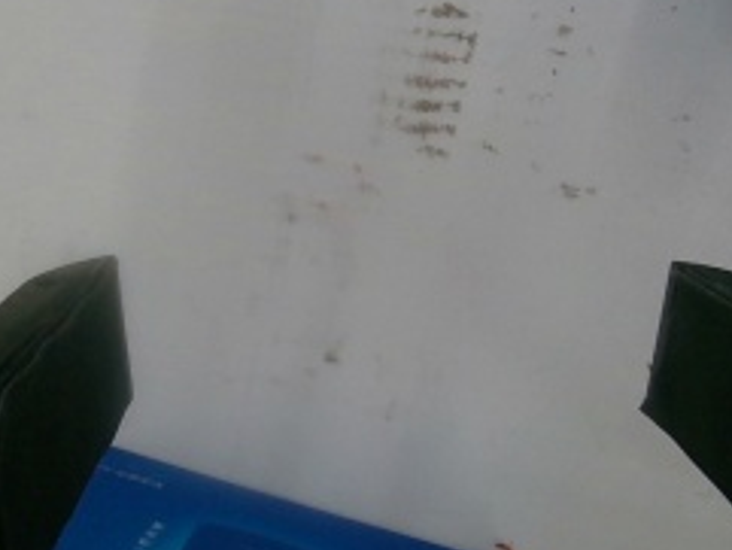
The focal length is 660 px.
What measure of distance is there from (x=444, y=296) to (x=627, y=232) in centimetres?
9.2

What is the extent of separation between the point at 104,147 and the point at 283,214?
103mm

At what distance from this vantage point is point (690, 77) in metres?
0.313

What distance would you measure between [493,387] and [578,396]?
0.042 metres

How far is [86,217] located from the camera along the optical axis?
349mm

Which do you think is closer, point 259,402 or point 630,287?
point 630,287

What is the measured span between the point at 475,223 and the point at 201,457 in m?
0.194

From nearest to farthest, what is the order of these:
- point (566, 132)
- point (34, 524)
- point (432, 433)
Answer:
point (34, 524) < point (566, 132) < point (432, 433)

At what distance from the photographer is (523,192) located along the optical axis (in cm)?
32.6

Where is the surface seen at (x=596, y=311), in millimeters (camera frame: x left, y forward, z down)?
(-113, 331, 18)

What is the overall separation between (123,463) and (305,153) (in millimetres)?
192

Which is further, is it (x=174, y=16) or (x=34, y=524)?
(x=174, y=16)

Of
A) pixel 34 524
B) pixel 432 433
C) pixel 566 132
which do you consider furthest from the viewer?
pixel 432 433

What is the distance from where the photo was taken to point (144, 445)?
14.29 inches

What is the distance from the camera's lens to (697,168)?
318 millimetres

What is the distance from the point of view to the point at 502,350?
337mm

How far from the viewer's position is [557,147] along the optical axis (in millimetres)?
322

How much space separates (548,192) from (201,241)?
17.7 cm

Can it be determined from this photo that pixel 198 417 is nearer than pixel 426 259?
No

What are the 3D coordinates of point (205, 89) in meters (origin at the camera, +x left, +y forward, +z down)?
(0.083, 0.333, -0.095)

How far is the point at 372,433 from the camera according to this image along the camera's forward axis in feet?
1.146

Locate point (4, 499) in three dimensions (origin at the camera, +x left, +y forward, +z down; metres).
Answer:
(0.038, 0.067, 0.024)

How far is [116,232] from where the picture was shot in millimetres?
348
